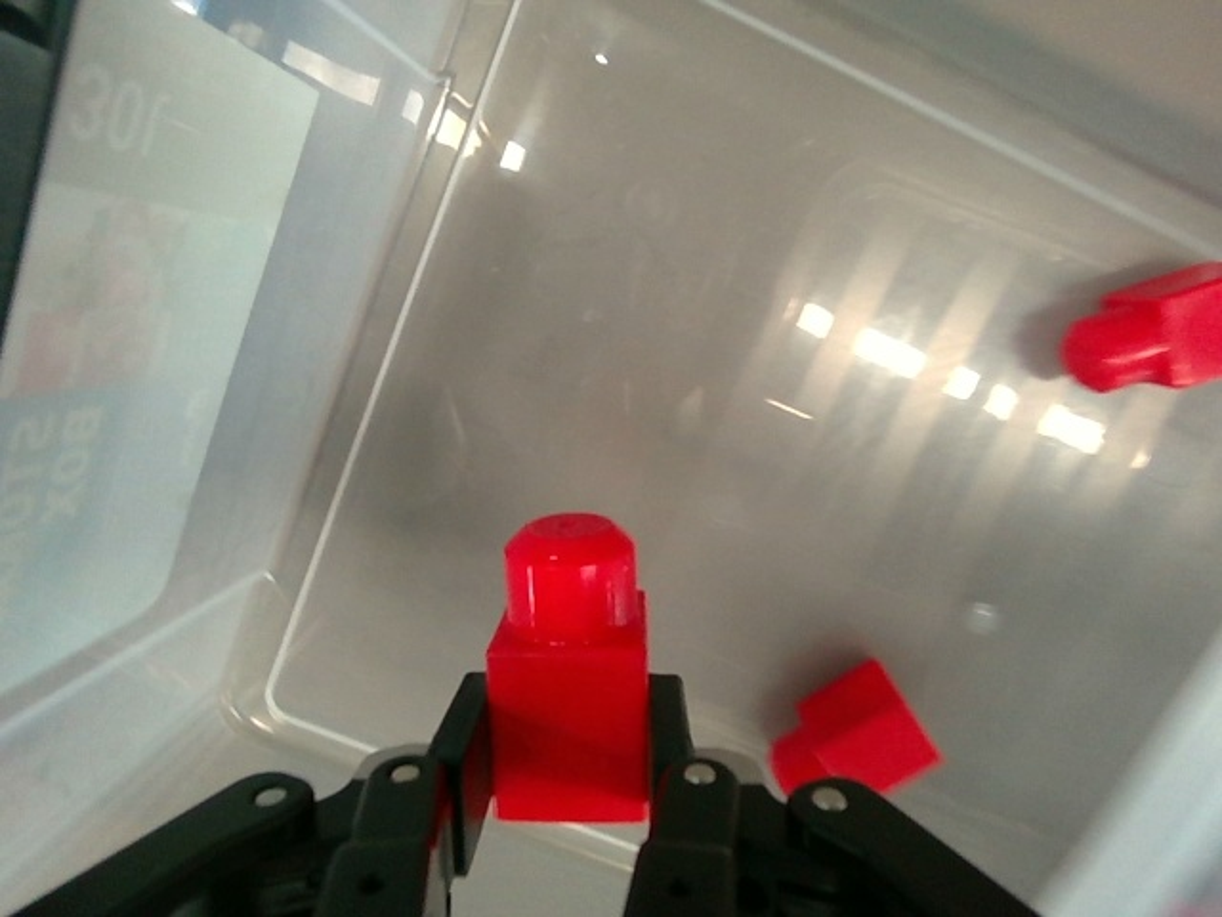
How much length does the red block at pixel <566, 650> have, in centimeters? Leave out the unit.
6.0
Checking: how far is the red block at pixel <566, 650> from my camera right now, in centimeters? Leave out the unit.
14.1
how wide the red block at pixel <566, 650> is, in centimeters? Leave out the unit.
3.0
